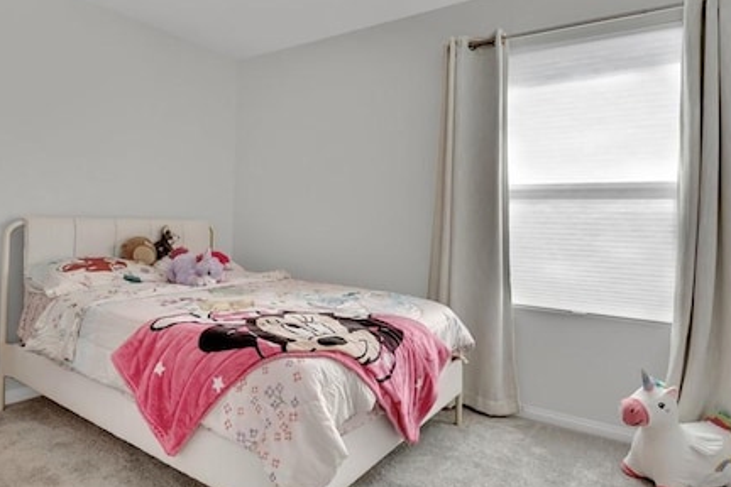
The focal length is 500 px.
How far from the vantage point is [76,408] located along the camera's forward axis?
90.8 inches

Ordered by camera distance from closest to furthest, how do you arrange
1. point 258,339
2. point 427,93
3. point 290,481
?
point 290,481 → point 258,339 → point 427,93

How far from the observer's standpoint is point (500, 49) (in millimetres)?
2941

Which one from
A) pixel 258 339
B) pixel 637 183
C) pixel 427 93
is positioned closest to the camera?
pixel 258 339

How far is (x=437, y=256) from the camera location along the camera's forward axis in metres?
3.20

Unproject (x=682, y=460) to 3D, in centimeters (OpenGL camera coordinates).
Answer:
(132, -91, -229)

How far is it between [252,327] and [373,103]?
2153mm

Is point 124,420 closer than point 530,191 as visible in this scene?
Yes

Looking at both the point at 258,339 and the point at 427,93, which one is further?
the point at 427,93

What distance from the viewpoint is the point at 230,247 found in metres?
4.31

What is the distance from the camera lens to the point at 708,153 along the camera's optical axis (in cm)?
246

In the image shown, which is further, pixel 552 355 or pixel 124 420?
pixel 552 355

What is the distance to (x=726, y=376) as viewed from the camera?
248 centimetres

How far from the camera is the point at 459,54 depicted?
3103 mm

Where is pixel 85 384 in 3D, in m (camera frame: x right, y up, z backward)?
(-1.31, -0.66, -2.24)

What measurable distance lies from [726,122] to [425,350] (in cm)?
175

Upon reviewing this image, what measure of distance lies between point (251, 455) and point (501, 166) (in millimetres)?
2112

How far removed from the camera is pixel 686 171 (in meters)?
2.53

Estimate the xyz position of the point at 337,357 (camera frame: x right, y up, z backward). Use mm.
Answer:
(-103, -393, -1738)

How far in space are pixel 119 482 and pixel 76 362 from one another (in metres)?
0.57

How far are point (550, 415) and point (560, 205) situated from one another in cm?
120

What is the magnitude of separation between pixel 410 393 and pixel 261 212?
249cm

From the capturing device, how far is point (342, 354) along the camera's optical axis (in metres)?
1.77
